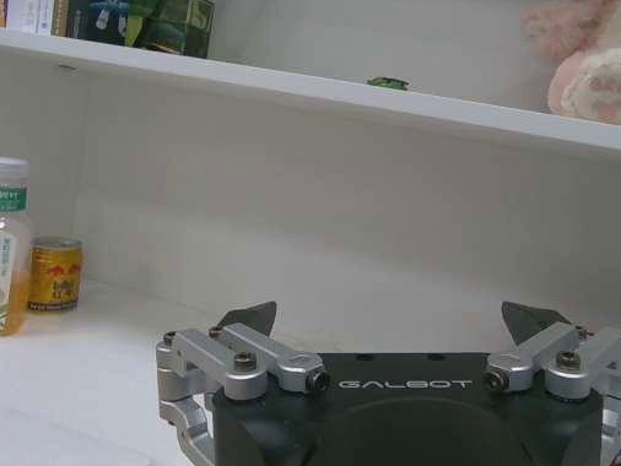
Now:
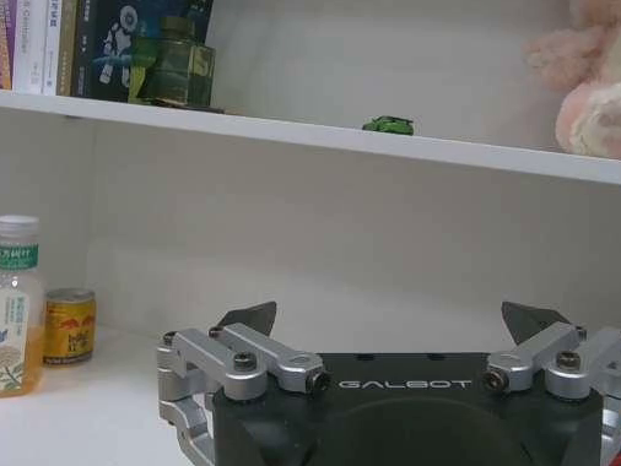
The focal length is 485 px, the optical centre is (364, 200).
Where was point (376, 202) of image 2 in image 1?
[367, 168]
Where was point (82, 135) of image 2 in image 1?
[76, 86]
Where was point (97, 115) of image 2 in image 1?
[92, 57]
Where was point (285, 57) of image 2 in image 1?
[284, 17]
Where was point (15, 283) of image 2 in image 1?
[2, 225]
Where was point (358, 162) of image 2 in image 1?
[352, 127]
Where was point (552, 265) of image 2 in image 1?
[537, 238]
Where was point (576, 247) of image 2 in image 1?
[561, 221]
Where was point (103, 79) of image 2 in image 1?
[99, 24]
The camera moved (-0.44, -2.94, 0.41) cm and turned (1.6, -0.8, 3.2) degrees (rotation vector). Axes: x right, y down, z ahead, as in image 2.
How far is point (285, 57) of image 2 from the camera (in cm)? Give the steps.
Same point in image 1: (284, 17)
Lens distortion: small
Corrected for the turn = (284, 17) rotated by (-1.6, 0.8, -3.2) degrees = (282, 37)
Shift in y = 37 - 57 = -20 px
Pixels from centre = 37 - 200 = -163 px
Depth = (focal length * move down - pixels from centre * move ahead) / shift = (485 * (-2.94) - (-163) * 0.41) / (-20) = (-1425.9 - (-66.83)) / (-20) = -1359.07 / (-20) = 68.0 cm
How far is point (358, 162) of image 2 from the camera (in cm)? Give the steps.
Same point in image 1: (352, 127)
Lens distortion: small
Corrected for the turn = (352, 127) rotated by (-1.6, 0.8, -3.2) degrees = (355, 141)
Shift in y = 141 - 162 = -21 px
Pixels from centre = 141 - 200 = -59 px
Depth = (focal length * move down - pixels from centre * move ahead) / shift = (485 * (-2.94) - (-59) * 0.41) / (-21) = (-1425.9 - (-24.19)) / (-21) = -1401.71 / (-21) = 66.7 cm
